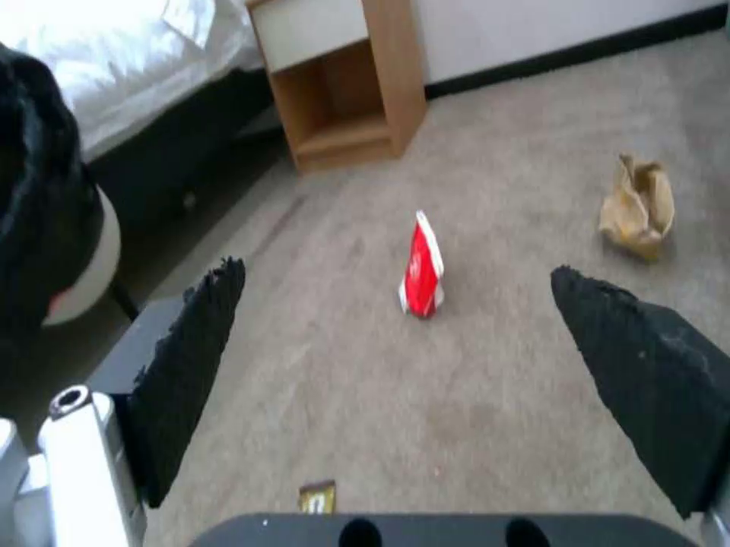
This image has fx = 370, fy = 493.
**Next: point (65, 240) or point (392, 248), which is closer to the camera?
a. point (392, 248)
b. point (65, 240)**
b. point (65, 240)

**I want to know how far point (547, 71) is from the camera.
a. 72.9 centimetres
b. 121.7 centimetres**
b. 121.7 centimetres

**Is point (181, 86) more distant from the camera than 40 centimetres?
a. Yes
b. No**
a. Yes

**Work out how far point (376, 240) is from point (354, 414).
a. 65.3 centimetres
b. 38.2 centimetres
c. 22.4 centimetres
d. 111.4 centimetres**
b. 38.2 centimetres

